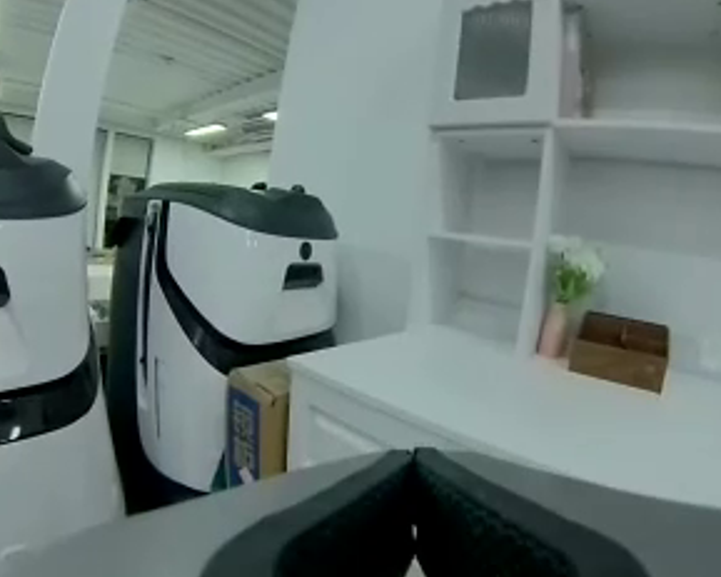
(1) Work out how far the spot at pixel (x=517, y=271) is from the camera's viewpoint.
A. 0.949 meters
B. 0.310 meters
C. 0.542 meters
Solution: A. 0.949 meters
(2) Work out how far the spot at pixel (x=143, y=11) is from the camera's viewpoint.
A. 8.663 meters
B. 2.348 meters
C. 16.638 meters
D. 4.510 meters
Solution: B. 2.348 meters
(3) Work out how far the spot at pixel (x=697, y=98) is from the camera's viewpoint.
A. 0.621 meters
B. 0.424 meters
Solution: A. 0.621 meters
